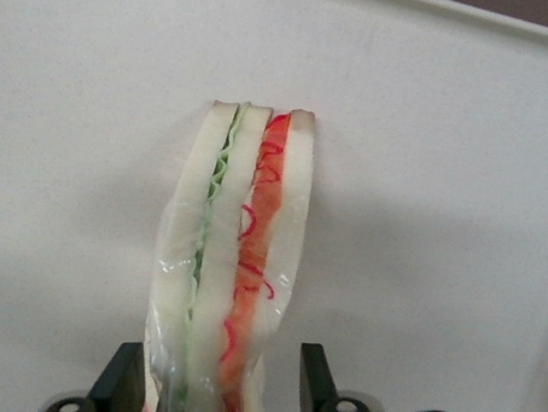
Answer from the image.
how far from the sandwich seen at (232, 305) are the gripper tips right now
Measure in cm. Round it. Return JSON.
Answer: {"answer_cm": 3}
